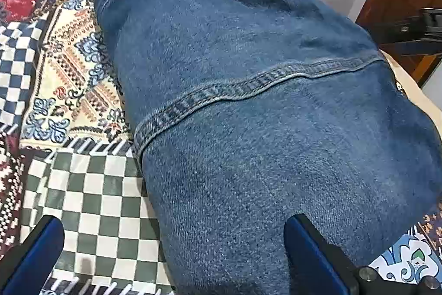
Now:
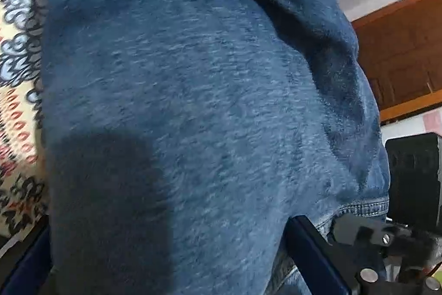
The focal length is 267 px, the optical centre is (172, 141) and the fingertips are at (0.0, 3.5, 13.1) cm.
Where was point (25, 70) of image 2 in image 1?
[105, 76]
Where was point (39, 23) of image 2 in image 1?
[105, 56]
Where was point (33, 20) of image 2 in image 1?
[101, 56]
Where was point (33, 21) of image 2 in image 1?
[101, 56]
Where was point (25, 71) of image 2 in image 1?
[102, 77]
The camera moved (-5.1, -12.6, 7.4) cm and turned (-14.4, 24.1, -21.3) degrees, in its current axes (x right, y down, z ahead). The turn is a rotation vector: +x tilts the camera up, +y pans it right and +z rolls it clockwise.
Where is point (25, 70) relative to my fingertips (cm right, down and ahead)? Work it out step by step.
In image 1: (105, 76)
Lens distortion: large, but it mostly cancels out here
Corrected for the turn = (105, 76) rotated by (14.4, -24.1, 21.3) degrees = (3, -79)
Disparity in y = -79 − 70 = -149 px
Pixels from centre = -79 − 141 = -220 px
Depth = (focal length × move down − pixels from centre × move ahead) / disparity = (267 × (-12.6) − (-220) × 7.4) / (-149) = (-3364.2 − (-1628)) / (-149) = -1736.2 / (-149) = 11.7 cm
Right of the camera ≈ -7.5 cm
Down from the camera ≈ -3.6 cm
Offset = (right, down, depth) − fingertips = (-7.5, -3.6, 11.7) − (0.0, 3.5, 13.1) = (-7.5, -7.1, -1.4) cm
Would closing now pinch that exact spot? no
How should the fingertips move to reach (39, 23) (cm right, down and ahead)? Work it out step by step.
In image 1: (105, 56)
Lens distortion: large, but it mostly cancels out here
Corrected for the turn = (105, 56) rotated by (14.4, -24.1, 21.3) degrees = (11, -108)
Disparity in y = -108 − 23 = -131 px
Pixels from centre = -108 − 141 = -249 px
Depth = (focal length × move down − pixels from centre × move ahead) / disparity = (267 × (-12.6) − (-249) × 7.4) / (-131) = (-3364.2 − (-1842.6)) / (-131) = -1521.6 / (-131) = 11.6 cm
Right of the camera ≈ -6.9 cm
Down from the camera ≈ -6.1 cm
Offset = (right, down, depth) − fingertips = (-6.9, -6.1, 11.6) − (0.0, 3.5, 13.1) = (-6.9, -9.6, -1.5) cm
Would closing now pinch that exact spot? no
